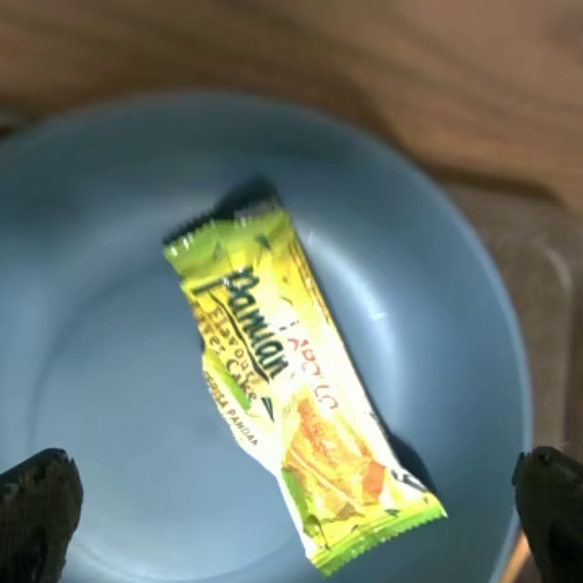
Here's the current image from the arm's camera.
Q1. Scanning this image left to right, as in English, would you reach the plate at (4, 346) after or before the centre?
A1. before

Q2. Which direction, left or right, would you tug the brown tray at (548, 249) to get it nearer the middle of the image?
A2. left

Q3. Is a small leftward camera yaw a good way to centre the brown tray at (548, 249)?
A3. no

